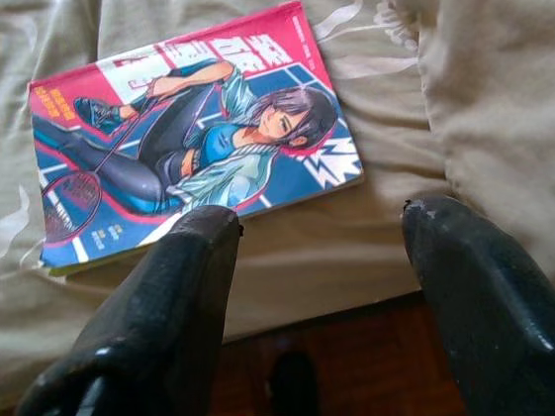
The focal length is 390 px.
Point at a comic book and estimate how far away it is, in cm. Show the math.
Pixel: (193, 127)
Edges: (39, 180), (332, 89)
Apparent size = sqrt((332 - 39)^2 + (180 - 89)^2) = 307 px
Real size ≈ 20.2 cm
Distance = focal length * real size / apparent size = 390 * 20.2 / 307 = 25.7 cm
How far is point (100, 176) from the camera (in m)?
0.256
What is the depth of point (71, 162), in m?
0.259
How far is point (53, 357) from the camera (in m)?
0.258
